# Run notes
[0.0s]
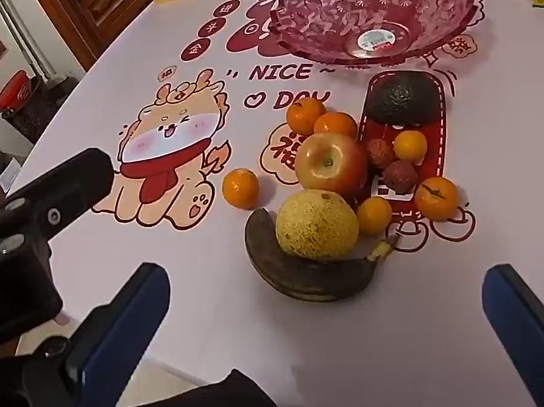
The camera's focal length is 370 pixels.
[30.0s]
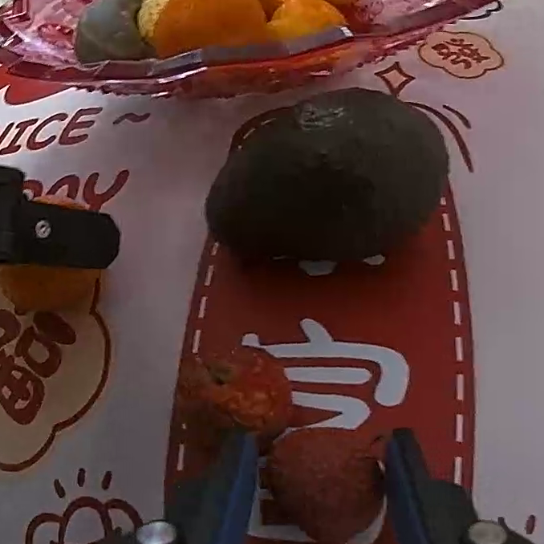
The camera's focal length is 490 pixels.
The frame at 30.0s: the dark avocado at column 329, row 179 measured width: 7.3 cm
